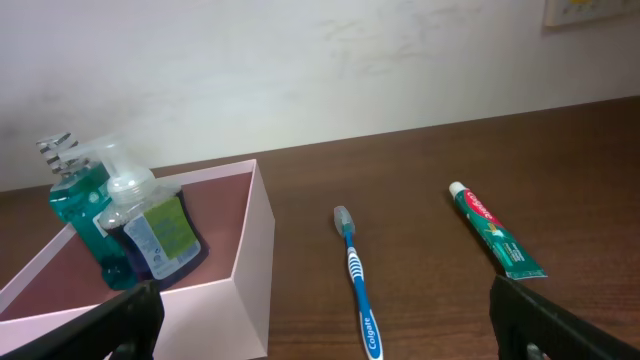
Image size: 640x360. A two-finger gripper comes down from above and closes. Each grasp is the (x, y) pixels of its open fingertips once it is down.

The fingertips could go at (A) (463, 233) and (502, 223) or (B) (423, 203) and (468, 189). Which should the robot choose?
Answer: A

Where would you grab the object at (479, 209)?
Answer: [[443, 219], [526, 234]]

